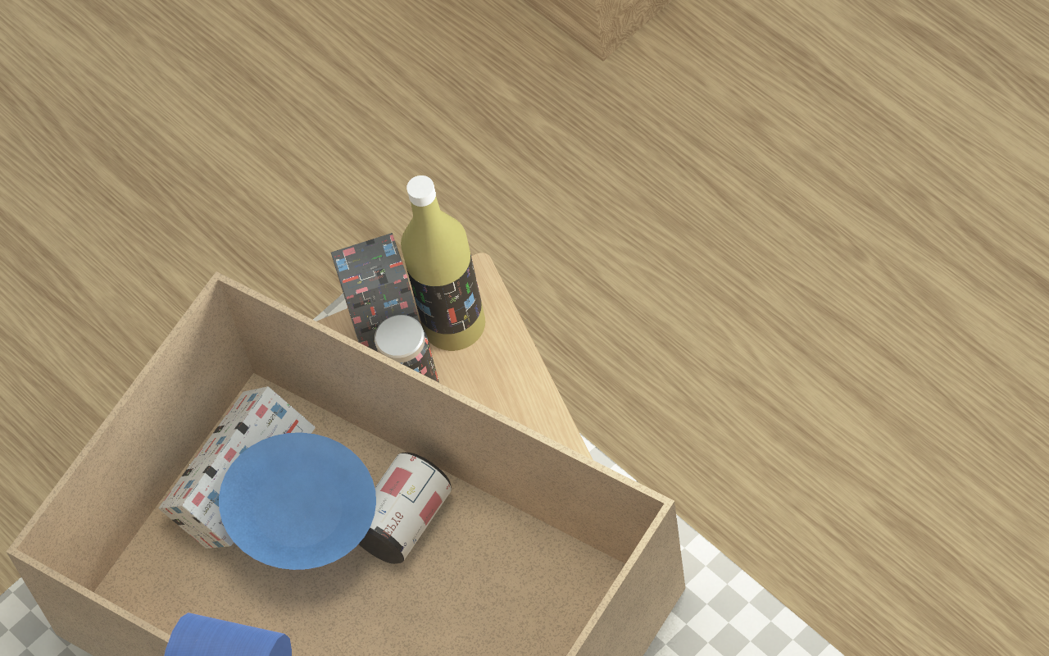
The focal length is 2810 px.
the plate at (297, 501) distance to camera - 3.18 metres
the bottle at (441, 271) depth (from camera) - 3.19 metres
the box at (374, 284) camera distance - 3.19 metres
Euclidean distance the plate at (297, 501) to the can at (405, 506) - 0.12 metres
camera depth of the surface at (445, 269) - 3.19 metres
